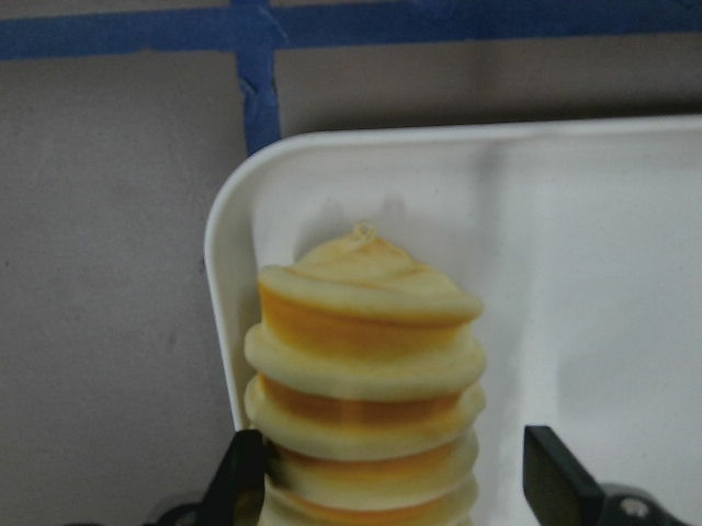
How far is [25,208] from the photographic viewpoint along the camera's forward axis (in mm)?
152

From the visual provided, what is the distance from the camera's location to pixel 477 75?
5.11 inches

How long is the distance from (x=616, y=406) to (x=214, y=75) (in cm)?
15.6

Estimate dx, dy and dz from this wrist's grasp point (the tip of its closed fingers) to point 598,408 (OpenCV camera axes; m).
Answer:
(0.066, -0.012, 0.003)

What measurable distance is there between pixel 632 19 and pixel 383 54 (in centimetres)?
6.1

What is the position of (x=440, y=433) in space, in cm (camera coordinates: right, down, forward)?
(2.0, 4.3, 12.5)

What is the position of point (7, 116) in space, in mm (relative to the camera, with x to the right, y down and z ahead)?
(-99, -40, 142)

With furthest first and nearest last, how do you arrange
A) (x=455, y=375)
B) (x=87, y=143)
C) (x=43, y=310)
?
1. (x=43, y=310)
2. (x=87, y=143)
3. (x=455, y=375)

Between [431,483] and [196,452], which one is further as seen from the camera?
[196,452]

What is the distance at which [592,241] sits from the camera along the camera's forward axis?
14.2cm

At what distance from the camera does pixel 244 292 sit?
0.496ft

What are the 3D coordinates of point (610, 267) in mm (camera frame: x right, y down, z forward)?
(72, 2, 145)

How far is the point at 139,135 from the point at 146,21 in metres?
0.030

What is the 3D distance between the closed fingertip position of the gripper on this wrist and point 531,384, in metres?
0.049

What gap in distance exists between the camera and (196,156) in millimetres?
143

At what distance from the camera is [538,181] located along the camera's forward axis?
0.449ft

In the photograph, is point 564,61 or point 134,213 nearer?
point 564,61

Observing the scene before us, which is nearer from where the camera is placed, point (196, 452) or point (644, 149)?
point (644, 149)

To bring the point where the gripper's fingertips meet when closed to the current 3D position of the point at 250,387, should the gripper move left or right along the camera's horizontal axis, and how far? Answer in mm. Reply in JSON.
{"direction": "left", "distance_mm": 41}

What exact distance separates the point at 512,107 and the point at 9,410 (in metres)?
0.197

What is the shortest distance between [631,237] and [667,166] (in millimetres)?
21

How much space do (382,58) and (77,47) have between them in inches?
3.18

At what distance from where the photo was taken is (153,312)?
0.163m

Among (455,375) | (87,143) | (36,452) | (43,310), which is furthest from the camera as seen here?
(36,452)

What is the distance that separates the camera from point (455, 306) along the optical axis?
0.121 meters

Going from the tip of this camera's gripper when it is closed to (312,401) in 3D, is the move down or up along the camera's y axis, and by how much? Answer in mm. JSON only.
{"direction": "up", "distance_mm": 26}

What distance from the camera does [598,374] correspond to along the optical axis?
15.8 cm
